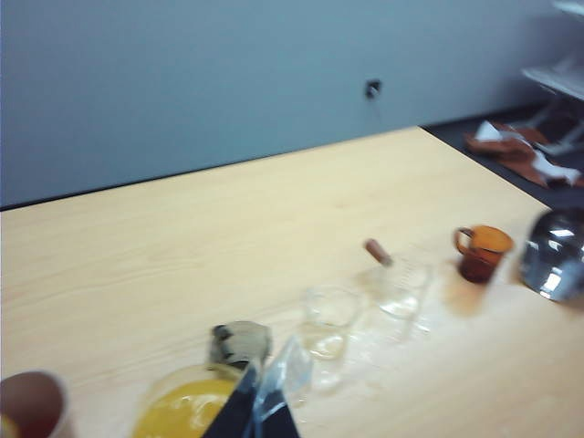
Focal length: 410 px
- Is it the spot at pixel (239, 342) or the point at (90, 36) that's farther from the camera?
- The point at (90, 36).
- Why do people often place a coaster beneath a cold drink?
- A coaster catches condensation and helps to protect the table from water marks.
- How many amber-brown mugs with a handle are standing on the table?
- One mug
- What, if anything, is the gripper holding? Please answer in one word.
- Nothing
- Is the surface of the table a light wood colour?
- Yes, the table has a light wood-coloured surface.
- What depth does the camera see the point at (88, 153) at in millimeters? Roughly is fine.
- 1603 mm.
